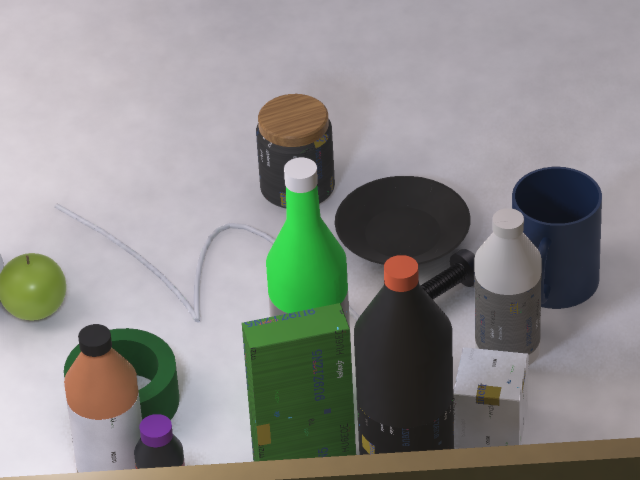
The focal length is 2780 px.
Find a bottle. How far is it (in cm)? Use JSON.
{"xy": [158, 444], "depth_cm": 256.9}
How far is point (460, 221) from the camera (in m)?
2.91
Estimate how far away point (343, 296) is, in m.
2.63
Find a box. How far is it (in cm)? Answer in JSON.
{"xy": [490, 398], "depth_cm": 263.4}
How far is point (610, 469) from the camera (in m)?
2.09
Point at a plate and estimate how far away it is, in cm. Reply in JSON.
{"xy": [402, 219], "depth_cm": 293.1}
